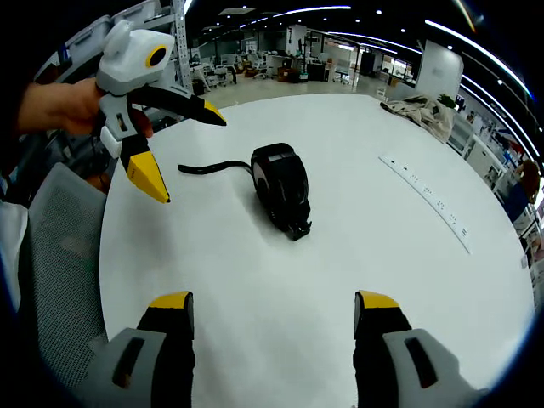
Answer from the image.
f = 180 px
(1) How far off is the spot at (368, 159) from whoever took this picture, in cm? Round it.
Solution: 33 cm
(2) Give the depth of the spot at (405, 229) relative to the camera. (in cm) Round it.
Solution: 23 cm
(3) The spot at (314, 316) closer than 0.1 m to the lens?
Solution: no
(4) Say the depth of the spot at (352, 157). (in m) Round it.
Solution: 0.33 m
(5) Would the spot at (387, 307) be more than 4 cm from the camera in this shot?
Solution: yes
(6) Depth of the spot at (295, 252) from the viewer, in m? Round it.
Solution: 0.21 m
